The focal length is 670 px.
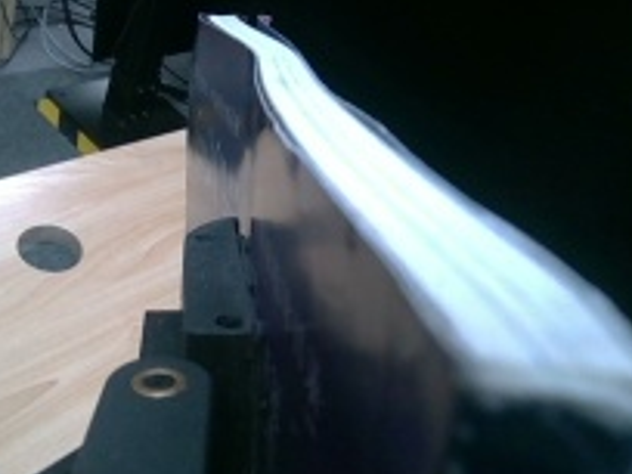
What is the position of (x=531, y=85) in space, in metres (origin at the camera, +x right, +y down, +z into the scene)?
(0.319, -0.231, 1.092)

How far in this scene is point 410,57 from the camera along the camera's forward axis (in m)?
1.300

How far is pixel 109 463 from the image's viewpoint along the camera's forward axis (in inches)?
2.42

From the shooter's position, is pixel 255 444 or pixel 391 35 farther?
pixel 391 35

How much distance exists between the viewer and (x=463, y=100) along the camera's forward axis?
1.209 metres

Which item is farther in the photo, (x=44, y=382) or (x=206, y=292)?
(x=44, y=382)

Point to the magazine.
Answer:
(376, 317)

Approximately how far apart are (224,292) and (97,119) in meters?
1.622

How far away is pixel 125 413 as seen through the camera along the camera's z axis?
2.70 inches

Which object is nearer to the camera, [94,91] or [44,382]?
[44,382]

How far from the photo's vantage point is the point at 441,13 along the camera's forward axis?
1.227 m

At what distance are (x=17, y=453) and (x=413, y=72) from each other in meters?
1.081

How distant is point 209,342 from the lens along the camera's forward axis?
0.085m

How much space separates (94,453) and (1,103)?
5.576 feet

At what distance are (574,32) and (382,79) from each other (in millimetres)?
416

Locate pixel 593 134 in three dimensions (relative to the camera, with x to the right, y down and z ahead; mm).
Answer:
(373, -141, 1002)

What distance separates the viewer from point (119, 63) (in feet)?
5.206

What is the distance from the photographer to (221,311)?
0.295 feet
